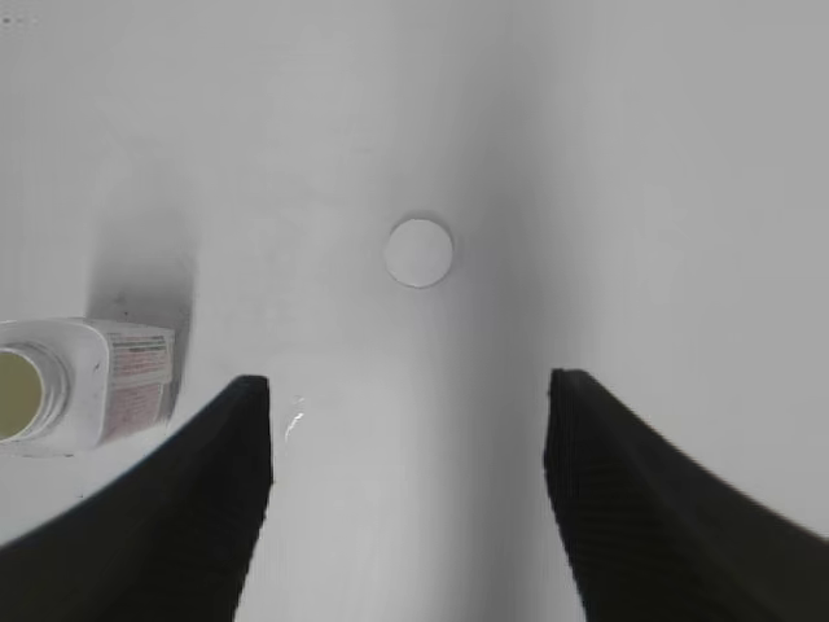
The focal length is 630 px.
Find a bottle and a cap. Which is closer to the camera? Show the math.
Bottle: pixel (91, 386), depth ≈ 26.5 cm
Cap: pixel (421, 253), depth ≈ 36.0 cm
Depths: 26.5 < 36.0
Closer to the camera: bottle
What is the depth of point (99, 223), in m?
0.366
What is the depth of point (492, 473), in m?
0.352
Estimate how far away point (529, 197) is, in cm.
36.2
